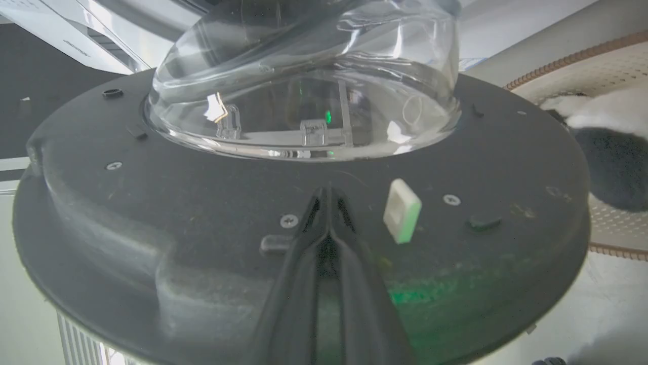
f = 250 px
Does pixel <538, 30> or pixel <598, 119> sit farther from the camera? pixel <538, 30>
How far off is pixel <578, 87> from whoever took this picture? 34.8 cm
quick q: pixel <107, 19> farther from cam than pixel <469, 43>? (Y/N) N
I want to know how far pixel <549, 78> is from the camera. 34.5 cm
Pixel <107, 19> from pixel <538, 30>, distance? 67.8 cm
Please compute the straight-line distance between pixel <549, 78> and pixel <578, 87>. 5.1 cm
